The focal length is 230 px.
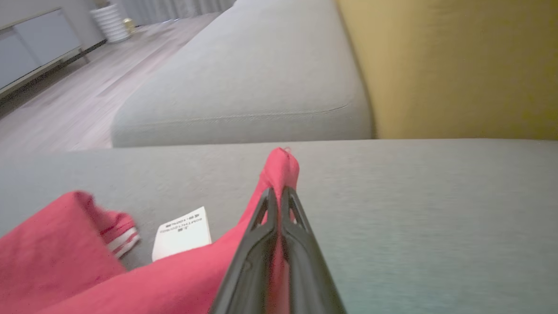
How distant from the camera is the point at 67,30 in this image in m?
2.11

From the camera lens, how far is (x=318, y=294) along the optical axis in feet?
0.18

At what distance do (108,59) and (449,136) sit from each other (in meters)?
2.92

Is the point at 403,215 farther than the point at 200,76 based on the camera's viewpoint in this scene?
No

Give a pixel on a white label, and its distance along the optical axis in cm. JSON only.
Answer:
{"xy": [183, 232], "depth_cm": 19.8}

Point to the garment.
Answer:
(163, 294)

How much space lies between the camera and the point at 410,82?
0.34m

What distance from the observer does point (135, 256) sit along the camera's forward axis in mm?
186

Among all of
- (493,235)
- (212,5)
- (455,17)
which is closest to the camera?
(493,235)

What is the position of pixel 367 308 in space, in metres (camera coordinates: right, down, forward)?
(0.055, 0.094, 0.137)

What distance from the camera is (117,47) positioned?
264.5 cm

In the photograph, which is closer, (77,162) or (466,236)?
(466,236)

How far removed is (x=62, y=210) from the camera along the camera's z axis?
14.5cm

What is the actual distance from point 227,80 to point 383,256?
44.1cm

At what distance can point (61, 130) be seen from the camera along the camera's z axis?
129.9 centimetres

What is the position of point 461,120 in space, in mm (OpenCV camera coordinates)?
(260, -52, 334)

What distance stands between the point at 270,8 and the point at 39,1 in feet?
9.06

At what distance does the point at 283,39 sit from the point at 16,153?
5.095ft

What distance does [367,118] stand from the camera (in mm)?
449
